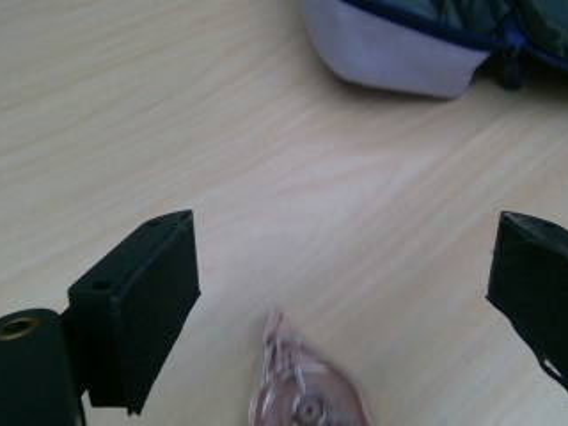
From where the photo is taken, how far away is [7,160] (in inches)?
8.58

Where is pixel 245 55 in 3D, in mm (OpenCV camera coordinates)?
(-25, -104, 257)

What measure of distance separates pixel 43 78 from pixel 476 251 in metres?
0.274

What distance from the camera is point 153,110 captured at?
23.3 centimetres

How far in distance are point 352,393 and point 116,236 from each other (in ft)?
0.417

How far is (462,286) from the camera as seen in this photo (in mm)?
163

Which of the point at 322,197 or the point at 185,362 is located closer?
the point at 185,362

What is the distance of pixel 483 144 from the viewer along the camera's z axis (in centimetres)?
20.5

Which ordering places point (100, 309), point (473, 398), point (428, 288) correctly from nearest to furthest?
point (100, 309) → point (473, 398) → point (428, 288)

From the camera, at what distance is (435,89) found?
0.214m

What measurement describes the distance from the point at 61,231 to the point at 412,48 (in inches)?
7.79

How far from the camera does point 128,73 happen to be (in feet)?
0.831

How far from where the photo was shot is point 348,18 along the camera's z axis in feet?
0.635

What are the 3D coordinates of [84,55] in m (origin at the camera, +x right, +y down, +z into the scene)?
(-0.132, -0.105, 0.265)

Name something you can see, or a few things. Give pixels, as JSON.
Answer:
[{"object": "clear teardrop tape dispenser", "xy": [309, 396]}]

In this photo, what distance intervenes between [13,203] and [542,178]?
0.271m

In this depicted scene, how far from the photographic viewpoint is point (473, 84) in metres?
0.231

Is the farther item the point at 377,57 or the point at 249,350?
the point at 377,57
